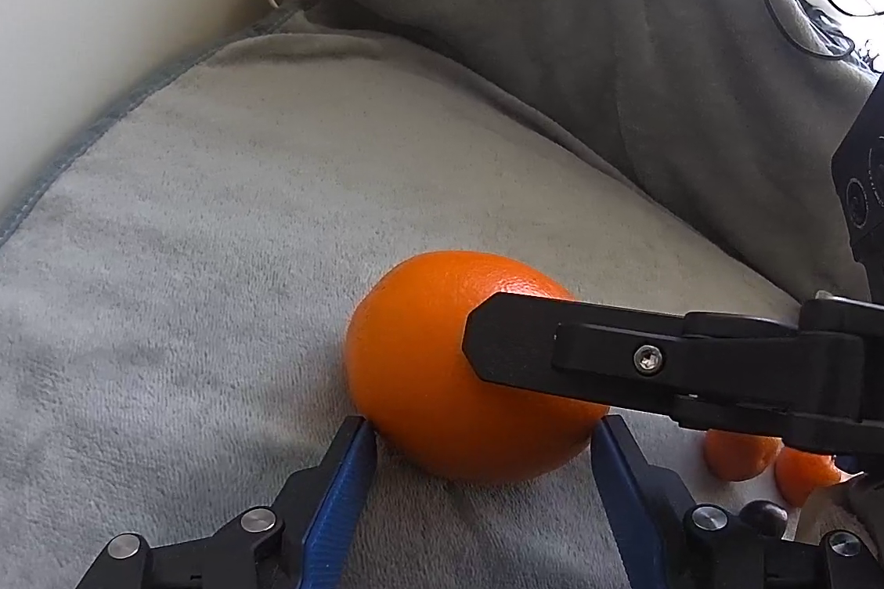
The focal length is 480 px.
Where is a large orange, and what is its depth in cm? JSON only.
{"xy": [460, 425], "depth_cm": 10.6}
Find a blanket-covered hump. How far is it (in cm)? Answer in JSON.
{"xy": [134, 362], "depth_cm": 10.7}
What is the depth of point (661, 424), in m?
0.191
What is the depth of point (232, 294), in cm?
13.7
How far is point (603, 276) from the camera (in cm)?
24.0
